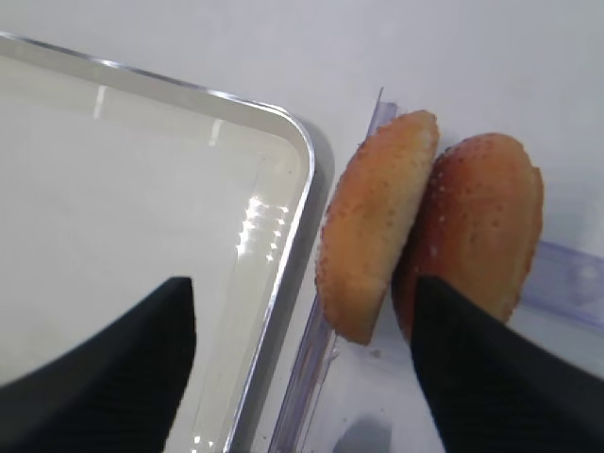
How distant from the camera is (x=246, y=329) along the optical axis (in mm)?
254

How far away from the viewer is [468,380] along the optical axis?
0.088m

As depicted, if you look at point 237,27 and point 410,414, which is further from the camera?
point 237,27

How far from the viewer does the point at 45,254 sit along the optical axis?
0.898ft

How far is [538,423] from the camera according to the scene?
0.063 meters

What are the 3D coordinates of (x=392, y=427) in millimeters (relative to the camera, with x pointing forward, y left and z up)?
(242, -45, -112)

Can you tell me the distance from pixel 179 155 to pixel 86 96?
0.068m

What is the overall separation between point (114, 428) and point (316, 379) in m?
0.188

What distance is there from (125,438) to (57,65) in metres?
0.253

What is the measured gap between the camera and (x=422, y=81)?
24.6 cm

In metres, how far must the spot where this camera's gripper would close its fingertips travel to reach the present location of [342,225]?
0.039

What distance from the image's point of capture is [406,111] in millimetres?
248

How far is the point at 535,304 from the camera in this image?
0.233 meters

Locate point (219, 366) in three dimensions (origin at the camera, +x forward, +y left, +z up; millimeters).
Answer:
(256, 47, -86)

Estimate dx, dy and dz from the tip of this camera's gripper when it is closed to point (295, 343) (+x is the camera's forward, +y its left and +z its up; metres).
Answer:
(0.129, 0.004, -0.047)

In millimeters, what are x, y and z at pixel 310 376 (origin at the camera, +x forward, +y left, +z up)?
(250, -3, -89)

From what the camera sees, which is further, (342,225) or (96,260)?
(96,260)

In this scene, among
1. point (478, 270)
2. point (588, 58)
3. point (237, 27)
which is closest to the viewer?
point (478, 270)

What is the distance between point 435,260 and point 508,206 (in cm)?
2.9

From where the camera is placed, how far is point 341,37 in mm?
254

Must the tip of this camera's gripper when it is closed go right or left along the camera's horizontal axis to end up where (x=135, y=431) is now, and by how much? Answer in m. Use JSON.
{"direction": "left", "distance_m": 0.030}

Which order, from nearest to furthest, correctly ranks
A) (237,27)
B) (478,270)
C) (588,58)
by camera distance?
(478,270)
(588,58)
(237,27)

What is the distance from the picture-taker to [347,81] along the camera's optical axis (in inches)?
9.93

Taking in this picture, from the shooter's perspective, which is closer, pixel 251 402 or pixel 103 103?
pixel 251 402

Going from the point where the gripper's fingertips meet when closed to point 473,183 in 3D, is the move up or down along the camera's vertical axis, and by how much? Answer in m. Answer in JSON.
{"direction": "up", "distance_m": 0.035}

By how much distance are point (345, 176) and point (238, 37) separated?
0.141 m

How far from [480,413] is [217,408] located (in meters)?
0.203
